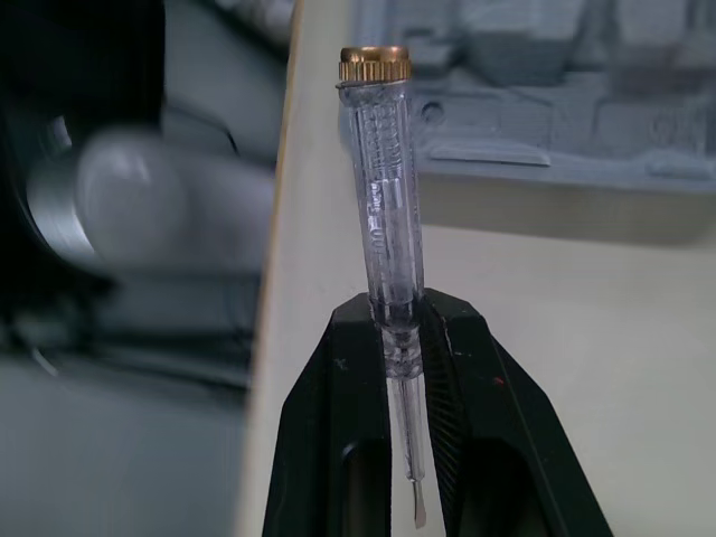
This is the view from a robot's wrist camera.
- Would you say point (331, 366) sits under 40 mm away from the camera?
- No
- Would you say point (301, 215) sits under 300 mm away from the camera?
- Yes
- Would you say point (309, 25) sits under 300 mm away from the camera?
- Yes
- Would you say point (628, 165) sits under 200 mm away from the camera?
- Yes
